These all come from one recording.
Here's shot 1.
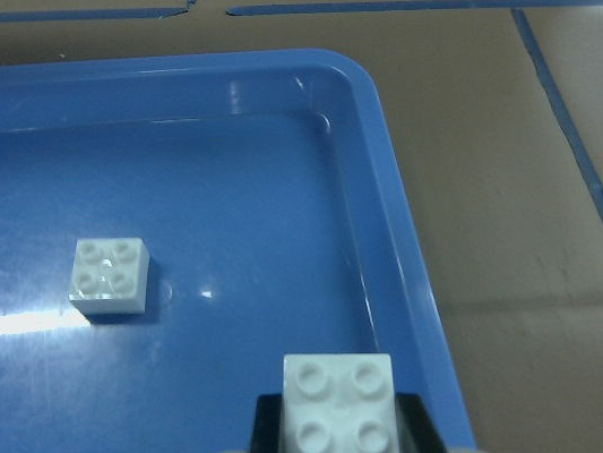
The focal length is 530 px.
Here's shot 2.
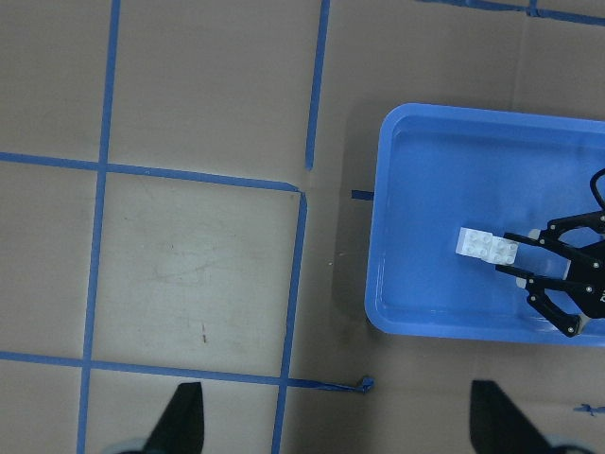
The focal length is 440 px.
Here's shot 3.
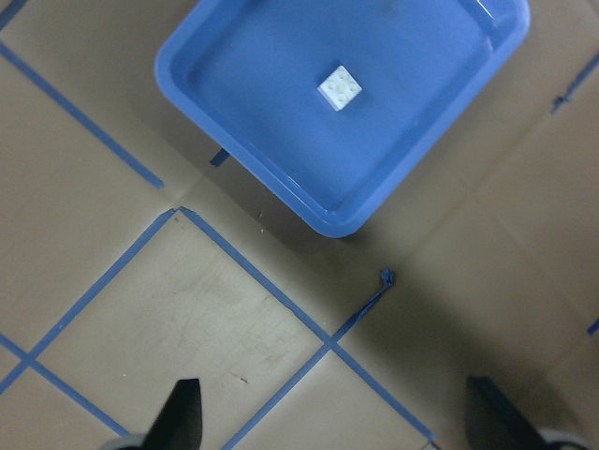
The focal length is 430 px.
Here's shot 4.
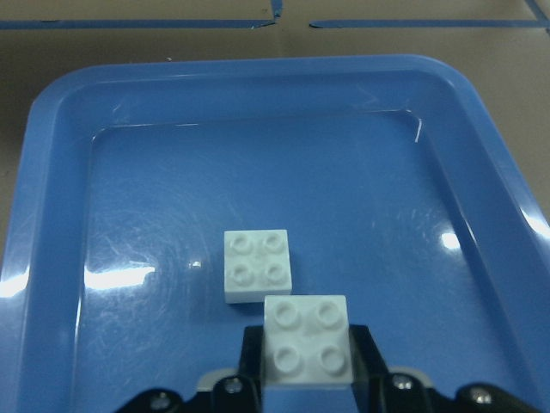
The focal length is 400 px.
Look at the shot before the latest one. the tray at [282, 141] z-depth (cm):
47.5
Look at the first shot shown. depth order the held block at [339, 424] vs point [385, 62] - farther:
point [385, 62]
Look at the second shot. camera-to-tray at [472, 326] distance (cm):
52.0
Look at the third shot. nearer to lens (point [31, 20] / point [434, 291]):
point [31, 20]
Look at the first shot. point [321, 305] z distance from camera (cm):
27.2
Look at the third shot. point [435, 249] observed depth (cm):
51.9
